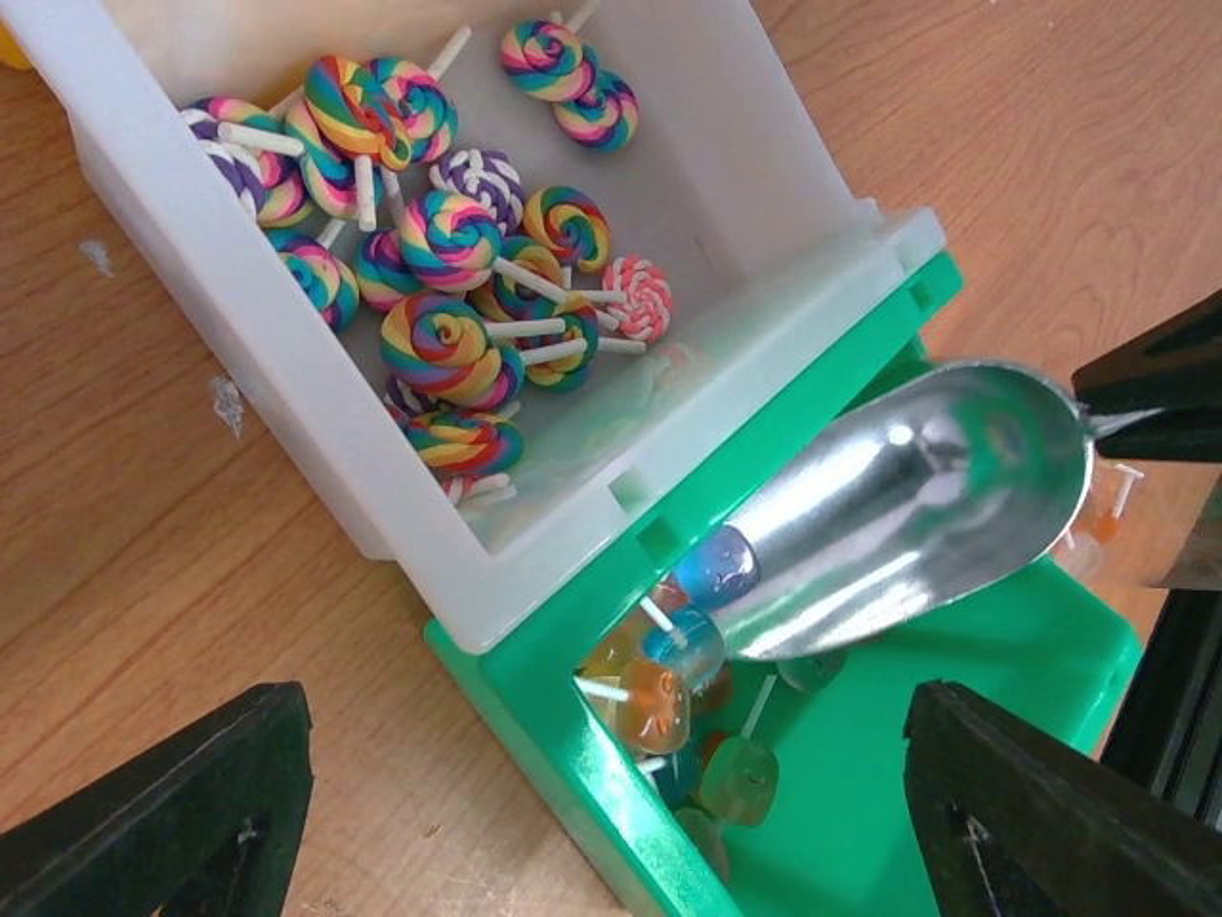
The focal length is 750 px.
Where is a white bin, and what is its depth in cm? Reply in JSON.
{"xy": [728, 190], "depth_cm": 22.6}
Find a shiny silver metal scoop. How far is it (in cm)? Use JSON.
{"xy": [948, 482], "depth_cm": 18.8}
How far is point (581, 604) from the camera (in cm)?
11.5
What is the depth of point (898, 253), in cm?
16.1
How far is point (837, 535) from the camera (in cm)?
19.0
